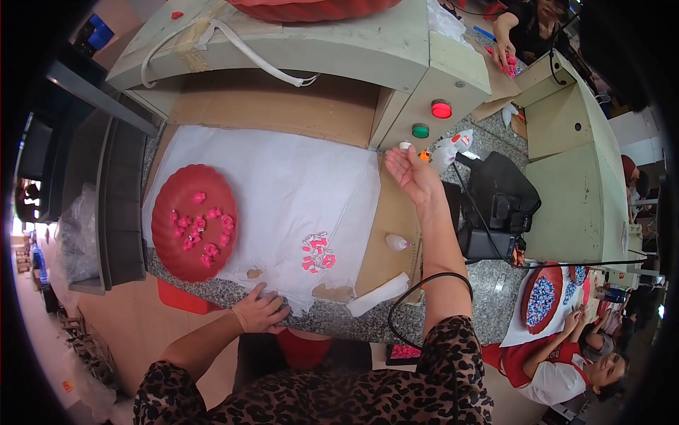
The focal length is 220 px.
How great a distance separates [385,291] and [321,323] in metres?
0.156

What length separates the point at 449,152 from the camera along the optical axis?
39.2 centimetres

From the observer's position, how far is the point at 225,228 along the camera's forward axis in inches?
15.87

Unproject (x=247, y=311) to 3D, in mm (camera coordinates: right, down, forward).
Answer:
(-200, 167, 398)

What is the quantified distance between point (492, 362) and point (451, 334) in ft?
3.092

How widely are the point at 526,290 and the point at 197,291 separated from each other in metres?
0.918

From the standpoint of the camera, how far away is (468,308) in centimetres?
30.7

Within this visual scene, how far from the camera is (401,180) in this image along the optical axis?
0.390 metres

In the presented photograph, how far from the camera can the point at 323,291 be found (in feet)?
1.420

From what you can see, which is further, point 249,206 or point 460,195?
point 460,195

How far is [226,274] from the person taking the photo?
0.421 metres

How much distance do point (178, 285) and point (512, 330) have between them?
3.208 ft

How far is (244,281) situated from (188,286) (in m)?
0.175

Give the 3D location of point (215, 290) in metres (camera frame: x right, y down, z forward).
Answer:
(-0.301, 0.140, 0.431)

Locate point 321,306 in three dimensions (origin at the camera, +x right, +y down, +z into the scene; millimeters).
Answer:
(-47, 162, 444)

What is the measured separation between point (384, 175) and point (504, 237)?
1.086ft

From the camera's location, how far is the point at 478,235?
16.80 inches

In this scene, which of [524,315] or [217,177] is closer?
[217,177]

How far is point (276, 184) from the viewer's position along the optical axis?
418 millimetres

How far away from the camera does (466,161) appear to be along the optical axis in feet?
1.542
